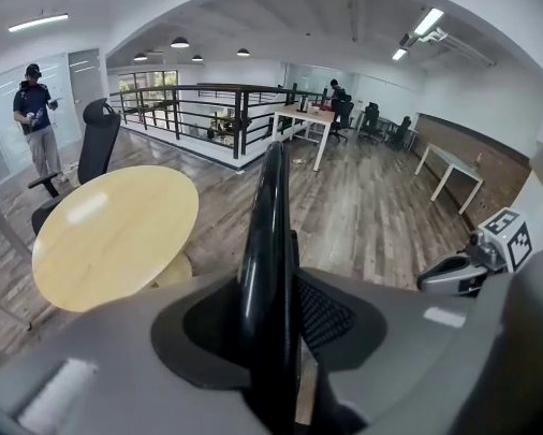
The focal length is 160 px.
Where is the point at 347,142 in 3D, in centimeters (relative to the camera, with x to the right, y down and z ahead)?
(200.3, -190.5, 370.7)

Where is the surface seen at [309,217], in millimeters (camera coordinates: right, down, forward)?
(366, 4, 1547)

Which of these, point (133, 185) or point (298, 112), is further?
point (298, 112)

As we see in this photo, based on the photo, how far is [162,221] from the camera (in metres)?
0.397

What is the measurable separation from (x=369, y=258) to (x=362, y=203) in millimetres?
801

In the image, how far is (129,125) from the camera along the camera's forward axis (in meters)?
2.778

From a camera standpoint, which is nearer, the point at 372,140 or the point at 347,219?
the point at 347,219

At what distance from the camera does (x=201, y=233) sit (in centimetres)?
124.3

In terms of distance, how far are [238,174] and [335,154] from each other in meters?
2.073

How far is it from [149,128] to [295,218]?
140.76 inches

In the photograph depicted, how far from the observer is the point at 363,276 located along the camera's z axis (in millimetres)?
1146

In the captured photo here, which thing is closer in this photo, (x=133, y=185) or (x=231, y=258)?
(x=133, y=185)

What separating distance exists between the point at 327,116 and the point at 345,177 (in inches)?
36.87

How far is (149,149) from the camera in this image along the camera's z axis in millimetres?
2165

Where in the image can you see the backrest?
(269, 232)

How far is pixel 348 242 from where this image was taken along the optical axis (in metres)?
1.381

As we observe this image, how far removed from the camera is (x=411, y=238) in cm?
148.0

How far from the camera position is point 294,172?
2.150 meters
